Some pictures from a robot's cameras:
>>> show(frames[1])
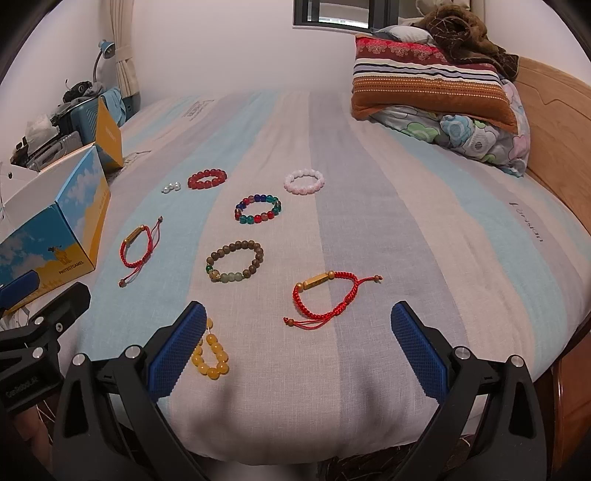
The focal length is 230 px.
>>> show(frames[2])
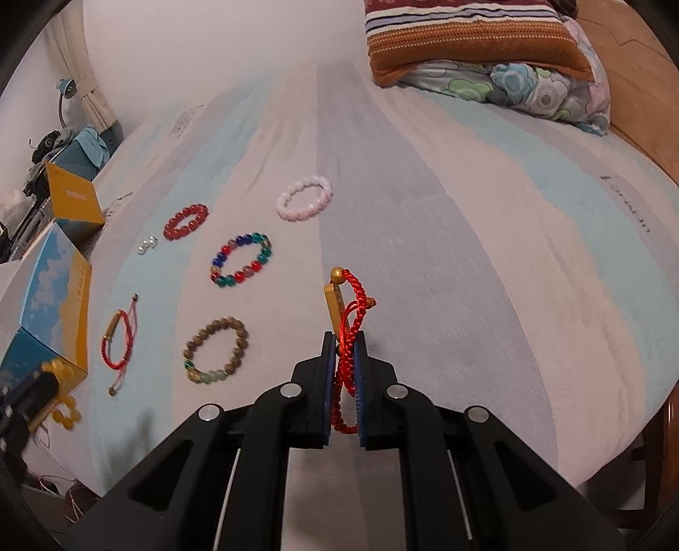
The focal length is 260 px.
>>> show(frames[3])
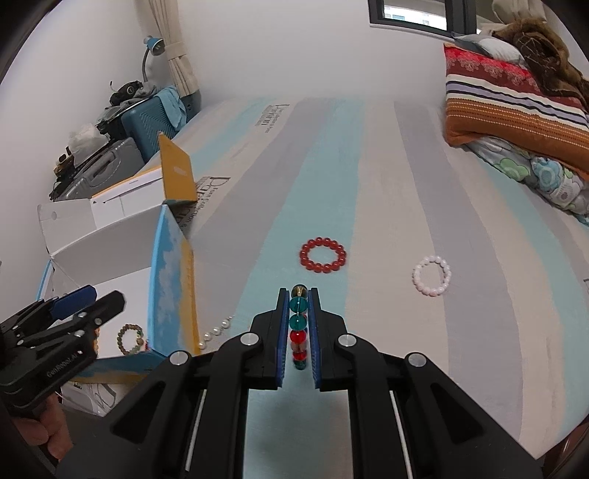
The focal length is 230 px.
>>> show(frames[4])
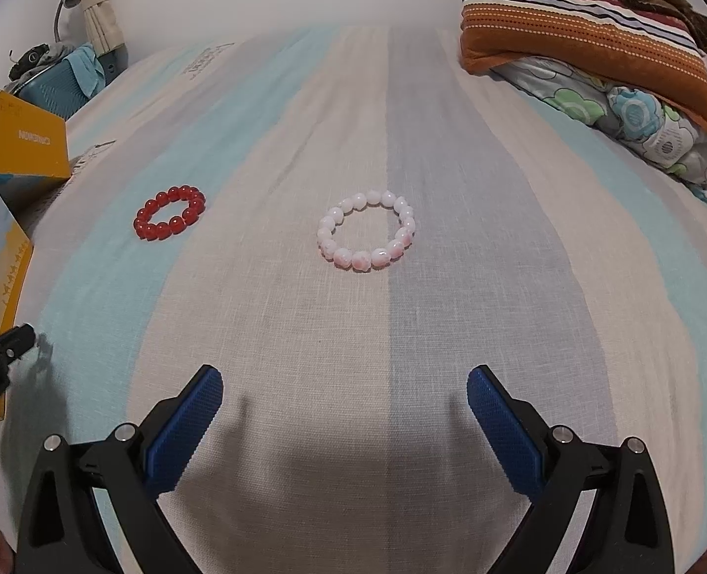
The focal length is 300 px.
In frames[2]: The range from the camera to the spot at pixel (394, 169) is 31.8 cm.
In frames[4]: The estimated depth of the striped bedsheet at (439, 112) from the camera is 36.8 cm.
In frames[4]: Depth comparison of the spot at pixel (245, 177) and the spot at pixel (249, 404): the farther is the spot at pixel (245, 177).
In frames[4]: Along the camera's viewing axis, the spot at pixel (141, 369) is 14.8 cm out.
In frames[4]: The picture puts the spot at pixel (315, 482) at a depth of 12.1 cm.
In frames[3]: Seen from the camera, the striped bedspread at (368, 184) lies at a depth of 49.4 cm.
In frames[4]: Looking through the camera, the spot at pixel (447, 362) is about 15.6 cm away.
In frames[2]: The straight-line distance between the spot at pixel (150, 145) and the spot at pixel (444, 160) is 97.8 cm.
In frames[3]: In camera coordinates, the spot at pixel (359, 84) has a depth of 88.1 cm.
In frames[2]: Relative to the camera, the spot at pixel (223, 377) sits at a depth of 17.7 cm.
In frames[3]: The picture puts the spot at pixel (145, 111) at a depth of 74.8 cm.
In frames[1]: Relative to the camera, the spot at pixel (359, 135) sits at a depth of 64.3 cm.
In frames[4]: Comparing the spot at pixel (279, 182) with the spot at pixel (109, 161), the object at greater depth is the spot at pixel (109, 161).
